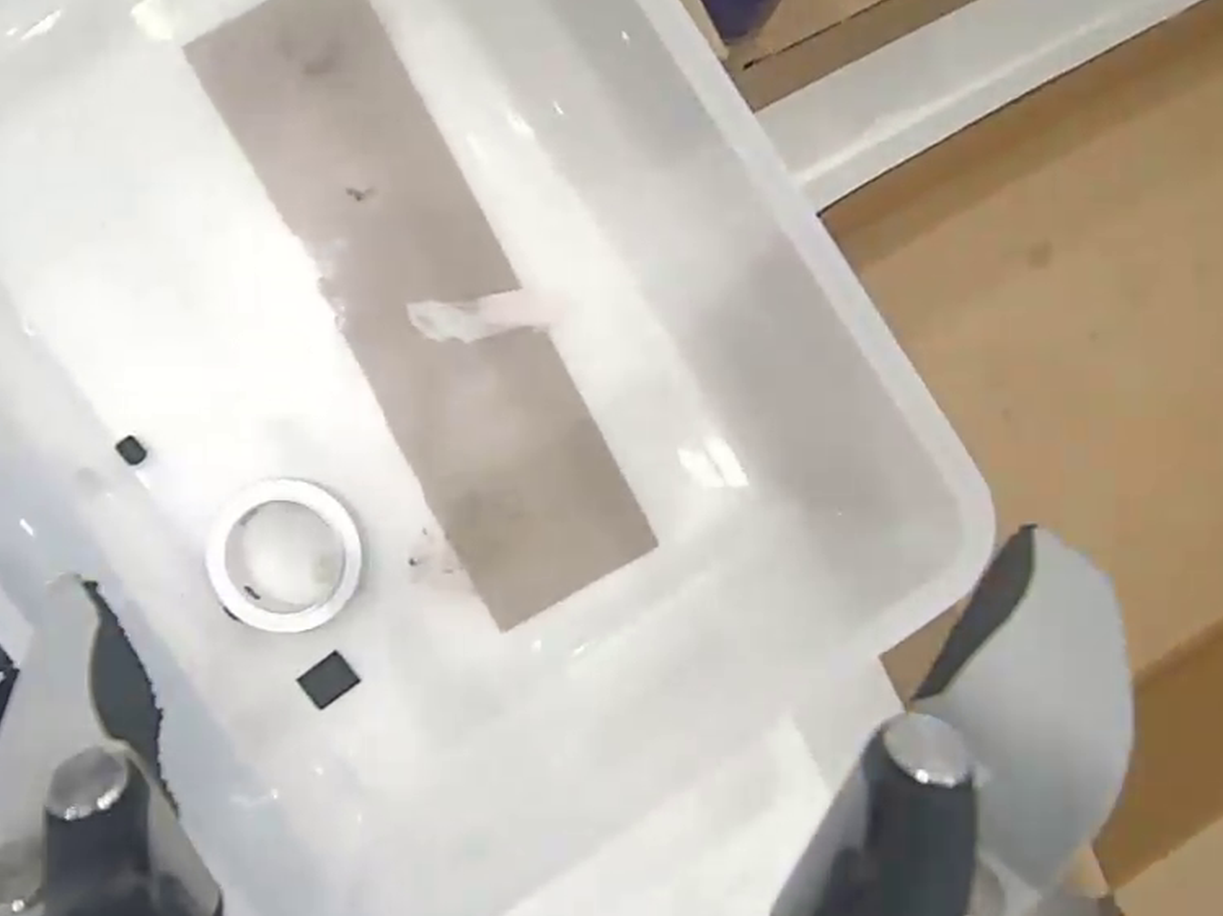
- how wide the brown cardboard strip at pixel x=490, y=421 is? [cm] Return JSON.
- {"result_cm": 6}
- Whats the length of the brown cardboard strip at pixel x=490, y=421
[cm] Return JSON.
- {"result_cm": 21}
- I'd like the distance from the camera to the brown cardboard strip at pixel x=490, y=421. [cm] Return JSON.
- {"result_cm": 26}
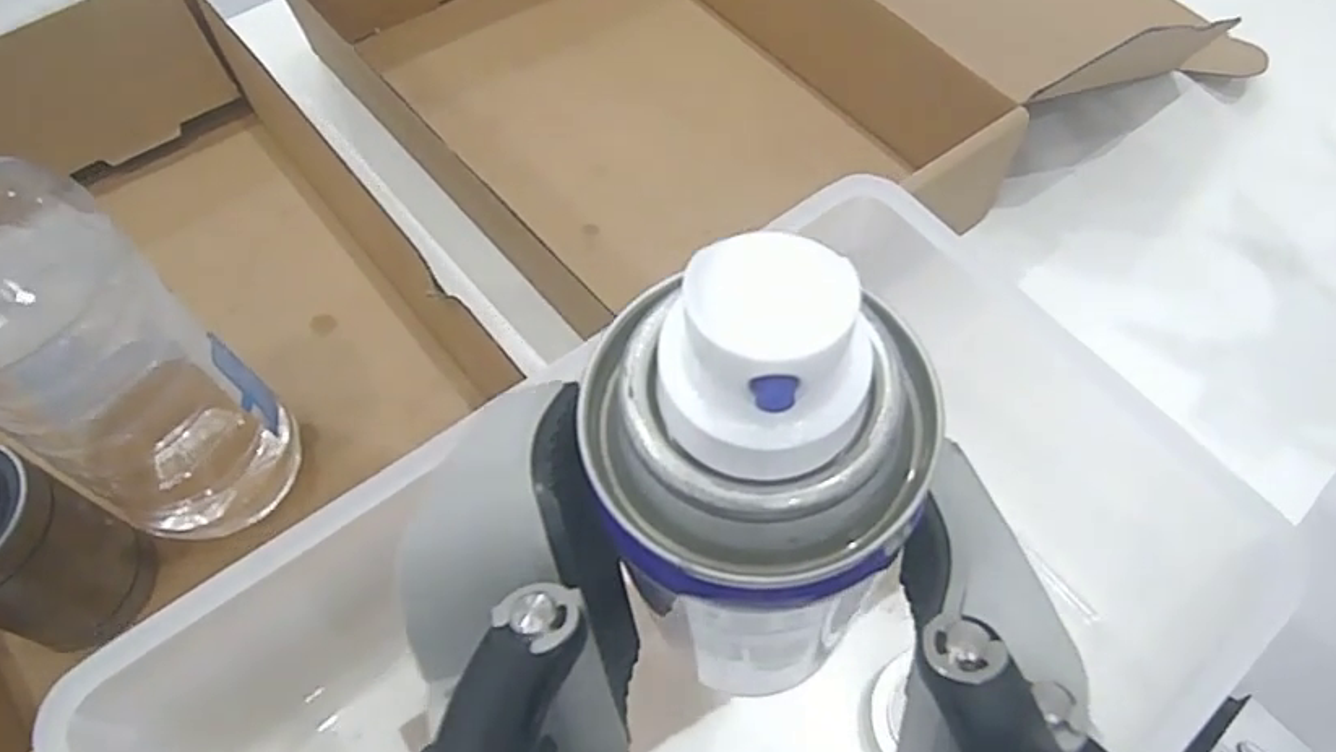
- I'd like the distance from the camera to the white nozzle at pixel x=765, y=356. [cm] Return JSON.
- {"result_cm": 8}
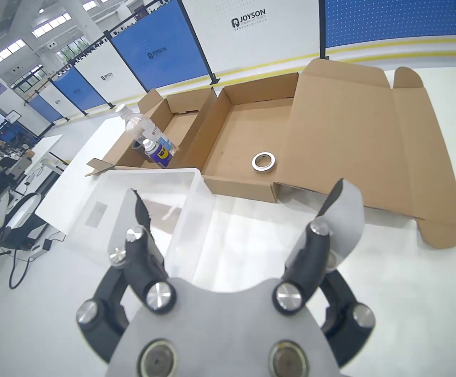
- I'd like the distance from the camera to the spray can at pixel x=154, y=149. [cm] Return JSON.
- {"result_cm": 40}
